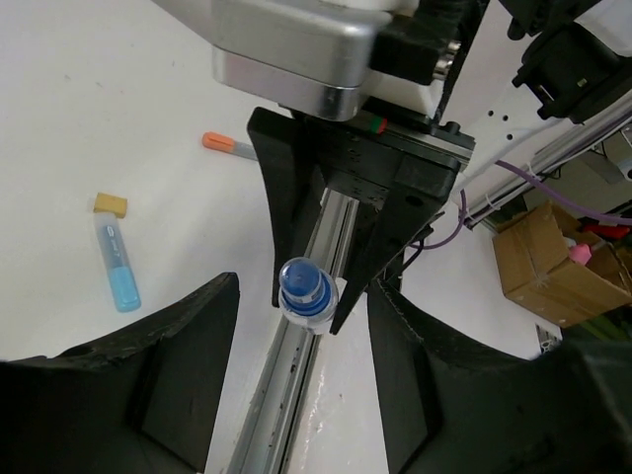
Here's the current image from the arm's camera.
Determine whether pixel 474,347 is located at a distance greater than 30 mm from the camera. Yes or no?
Yes.
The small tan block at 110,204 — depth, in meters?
0.441
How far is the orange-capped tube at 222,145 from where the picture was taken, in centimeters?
58.9
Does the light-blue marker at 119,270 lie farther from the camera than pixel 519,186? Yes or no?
No.
